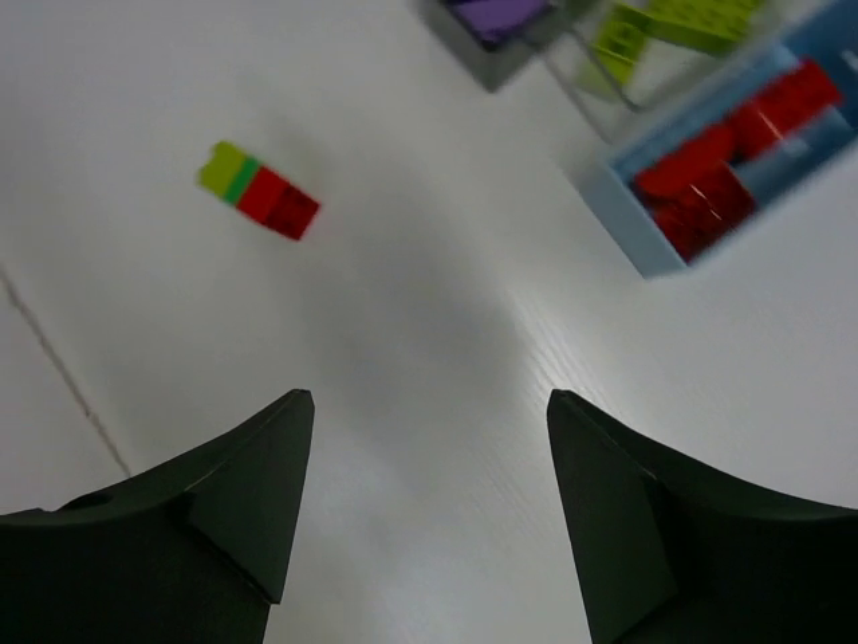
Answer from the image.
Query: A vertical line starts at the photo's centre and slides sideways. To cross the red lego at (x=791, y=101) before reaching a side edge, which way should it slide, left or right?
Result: right
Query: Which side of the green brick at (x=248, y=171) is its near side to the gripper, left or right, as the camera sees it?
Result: right
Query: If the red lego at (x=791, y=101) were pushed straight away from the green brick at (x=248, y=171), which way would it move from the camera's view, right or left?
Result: right
